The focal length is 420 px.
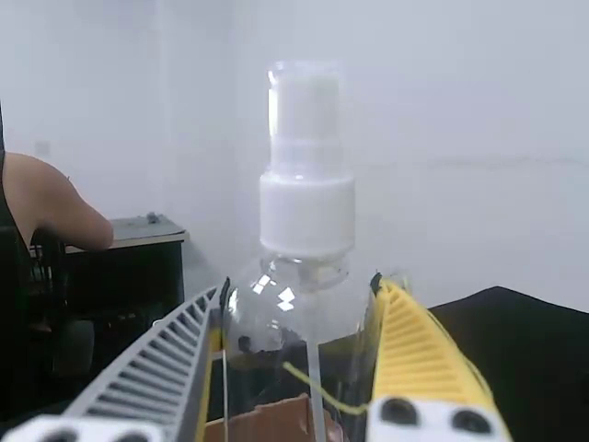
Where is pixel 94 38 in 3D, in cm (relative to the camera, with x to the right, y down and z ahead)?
(-76.0, -71.5, 168.3)

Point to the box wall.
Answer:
[277, 419]

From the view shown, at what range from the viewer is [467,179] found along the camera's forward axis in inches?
32.65

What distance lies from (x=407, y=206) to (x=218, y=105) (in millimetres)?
959

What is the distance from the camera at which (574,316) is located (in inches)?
25.84

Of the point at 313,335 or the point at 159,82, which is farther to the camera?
the point at 159,82

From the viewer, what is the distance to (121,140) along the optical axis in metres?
1.795

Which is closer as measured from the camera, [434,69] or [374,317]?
[374,317]

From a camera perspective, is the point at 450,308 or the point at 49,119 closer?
the point at 450,308

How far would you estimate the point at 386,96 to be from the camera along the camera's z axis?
0.977 meters

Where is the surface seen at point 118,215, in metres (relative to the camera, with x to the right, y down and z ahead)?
(-0.730, -0.004, 1.849)

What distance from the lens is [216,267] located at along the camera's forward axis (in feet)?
5.919

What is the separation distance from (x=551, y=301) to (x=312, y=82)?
0.776 m

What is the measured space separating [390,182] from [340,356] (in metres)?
0.930

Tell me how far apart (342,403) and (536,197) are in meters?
0.746

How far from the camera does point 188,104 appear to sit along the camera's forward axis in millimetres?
1731

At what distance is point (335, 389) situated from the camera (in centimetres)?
11.0

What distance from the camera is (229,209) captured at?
5.620ft
